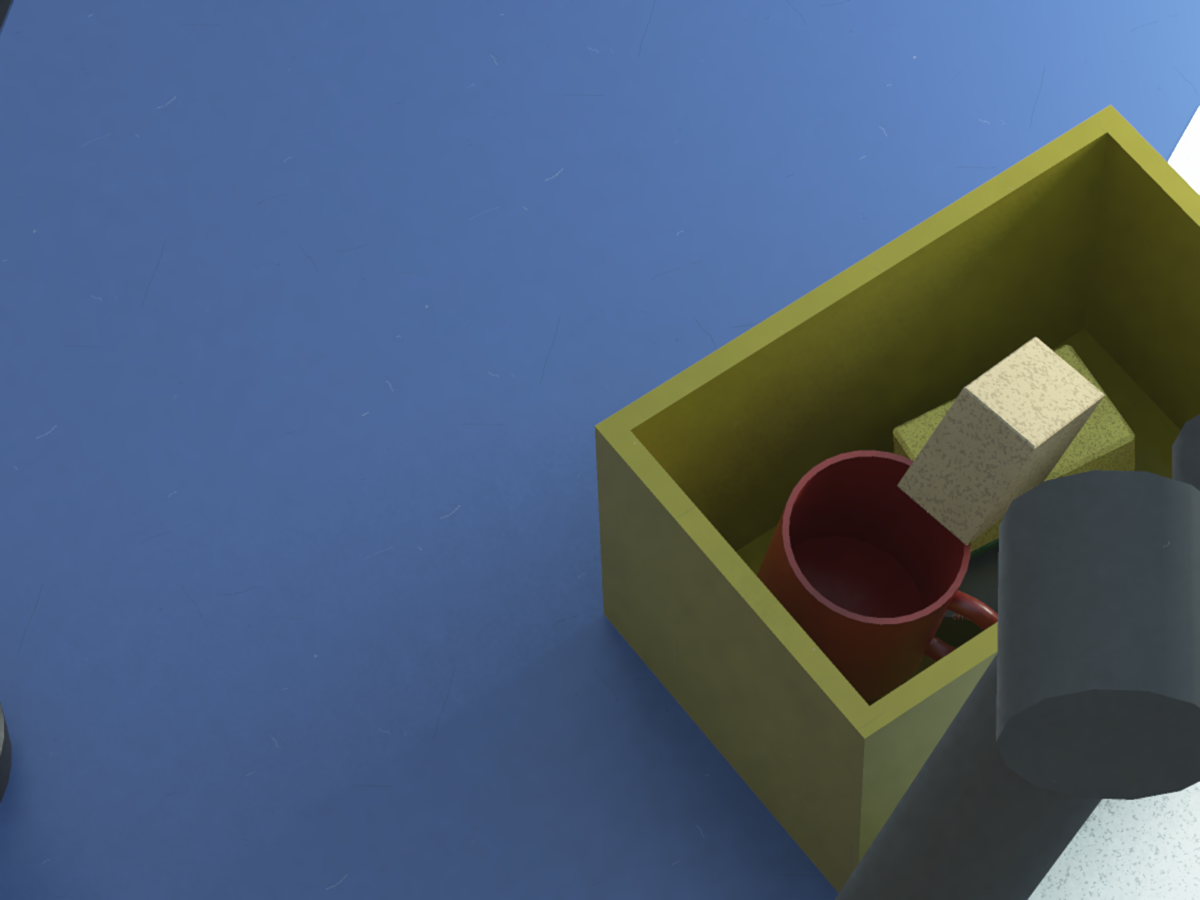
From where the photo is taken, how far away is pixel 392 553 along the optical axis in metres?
2.250

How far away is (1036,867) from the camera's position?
5.735 feet

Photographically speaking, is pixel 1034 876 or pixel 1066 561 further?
pixel 1034 876

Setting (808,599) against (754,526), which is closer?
(808,599)

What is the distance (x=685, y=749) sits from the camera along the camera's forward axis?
2189 mm

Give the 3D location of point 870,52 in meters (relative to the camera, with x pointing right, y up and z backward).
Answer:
(0.141, 0.207, -2.405)

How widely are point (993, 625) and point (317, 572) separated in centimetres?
38.1

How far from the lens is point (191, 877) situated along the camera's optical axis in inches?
85.00

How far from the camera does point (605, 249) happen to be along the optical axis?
2.342m

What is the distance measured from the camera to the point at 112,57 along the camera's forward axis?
7.923 ft

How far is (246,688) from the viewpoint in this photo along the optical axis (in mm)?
2212

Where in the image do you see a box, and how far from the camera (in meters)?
(1000,439), 2.059 meters

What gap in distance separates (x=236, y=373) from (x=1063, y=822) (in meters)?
0.715

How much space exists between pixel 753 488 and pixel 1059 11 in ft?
1.203

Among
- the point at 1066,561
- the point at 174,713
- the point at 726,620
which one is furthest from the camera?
the point at 174,713

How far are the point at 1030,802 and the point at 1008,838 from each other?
0.030 m

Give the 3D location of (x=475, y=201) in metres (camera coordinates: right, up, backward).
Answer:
(-0.064, 0.127, -2.360)

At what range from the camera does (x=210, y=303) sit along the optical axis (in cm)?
233.1
